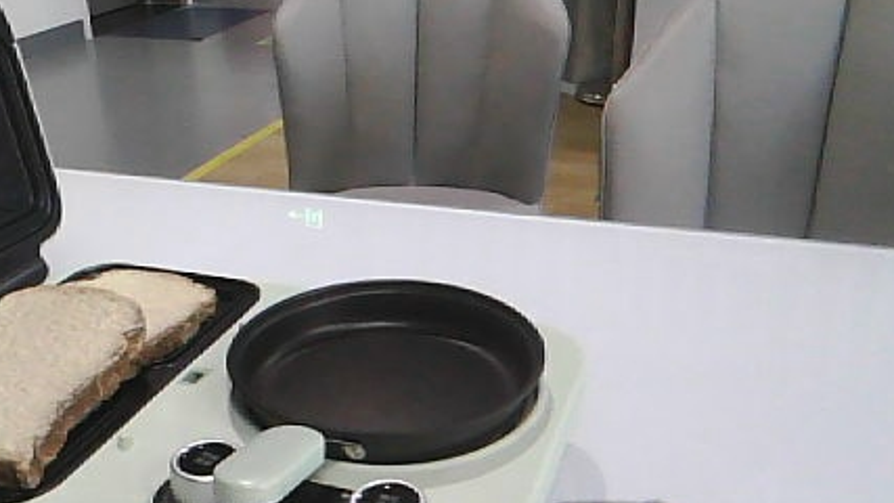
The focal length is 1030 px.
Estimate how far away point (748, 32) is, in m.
1.219
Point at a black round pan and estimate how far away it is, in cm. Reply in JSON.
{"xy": [407, 369], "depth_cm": 55.8}
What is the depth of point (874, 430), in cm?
59.1
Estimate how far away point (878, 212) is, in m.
1.187
